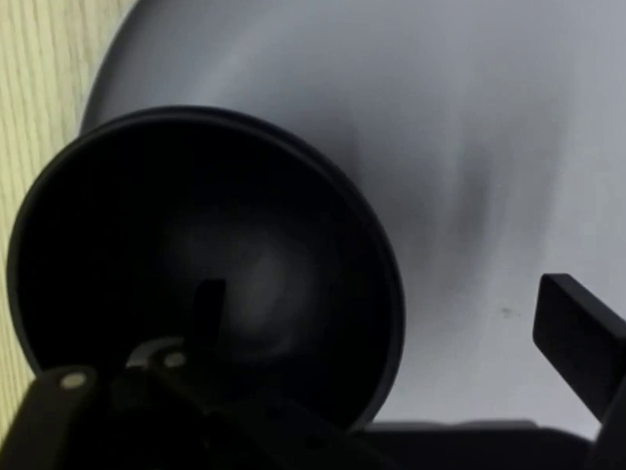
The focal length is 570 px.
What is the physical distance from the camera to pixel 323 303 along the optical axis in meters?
0.21

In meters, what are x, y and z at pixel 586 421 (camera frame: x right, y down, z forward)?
(0.105, 0.072, 0.230)

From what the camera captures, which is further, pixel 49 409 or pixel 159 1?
pixel 159 1

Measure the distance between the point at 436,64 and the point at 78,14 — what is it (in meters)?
0.13

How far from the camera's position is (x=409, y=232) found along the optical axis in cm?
21.8

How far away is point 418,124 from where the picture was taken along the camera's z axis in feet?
0.68

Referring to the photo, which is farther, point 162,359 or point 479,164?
point 479,164

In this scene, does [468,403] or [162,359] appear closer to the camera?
[162,359]

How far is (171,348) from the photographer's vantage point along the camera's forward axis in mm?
115

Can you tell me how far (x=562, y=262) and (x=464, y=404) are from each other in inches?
2.67

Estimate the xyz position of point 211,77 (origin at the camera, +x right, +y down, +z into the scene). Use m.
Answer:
(-0.038, -0.058, 0.210)

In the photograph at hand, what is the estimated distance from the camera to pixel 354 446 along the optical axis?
0.08 m

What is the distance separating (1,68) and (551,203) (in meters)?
0.22

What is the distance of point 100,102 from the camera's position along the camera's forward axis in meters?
0.21

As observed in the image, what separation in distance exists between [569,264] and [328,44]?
117mm

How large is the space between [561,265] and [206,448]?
0.16 m

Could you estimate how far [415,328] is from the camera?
0.23 m

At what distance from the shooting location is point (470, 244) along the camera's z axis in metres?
0.22

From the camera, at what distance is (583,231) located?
8.29 inches

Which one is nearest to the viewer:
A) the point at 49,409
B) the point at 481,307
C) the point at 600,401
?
the point at 49,409

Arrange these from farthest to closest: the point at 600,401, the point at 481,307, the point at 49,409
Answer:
the point at 481,307 > the point at 600,401 > the point at 49,409

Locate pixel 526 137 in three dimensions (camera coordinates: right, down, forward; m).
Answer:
(0.074, -0.034, 0.204)

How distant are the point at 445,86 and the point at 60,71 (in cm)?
14.7
